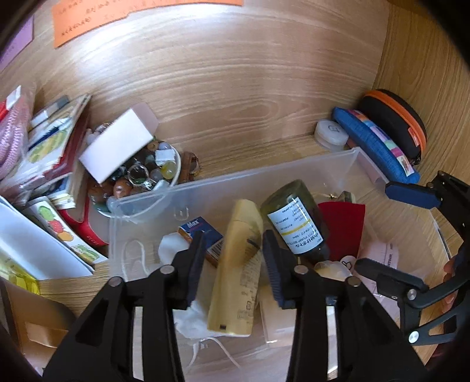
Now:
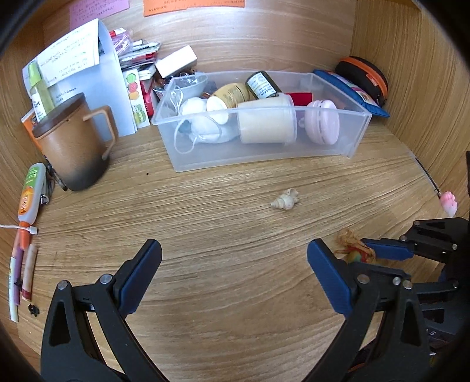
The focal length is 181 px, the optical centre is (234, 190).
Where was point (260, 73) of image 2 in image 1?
[297, 196]
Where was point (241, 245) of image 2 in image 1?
out of view
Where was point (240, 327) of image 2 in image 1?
out of view
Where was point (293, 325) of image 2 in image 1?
out of view
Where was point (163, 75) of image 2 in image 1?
[99, 180]
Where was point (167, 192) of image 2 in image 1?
out of view
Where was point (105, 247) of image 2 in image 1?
out of view
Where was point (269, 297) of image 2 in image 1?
out of view
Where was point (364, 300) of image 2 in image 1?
on the gripper
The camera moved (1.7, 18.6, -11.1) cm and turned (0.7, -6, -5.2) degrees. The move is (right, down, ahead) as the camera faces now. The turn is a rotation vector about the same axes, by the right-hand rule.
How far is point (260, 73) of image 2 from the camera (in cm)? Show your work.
In image 1: (297, 196)
Lens distortion: too large to triangulate
Depth ≈ 22.8 cm
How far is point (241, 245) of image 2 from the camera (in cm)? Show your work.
In image 1: out of view, so can't triangulate
Depth ≈ 15.0 cm
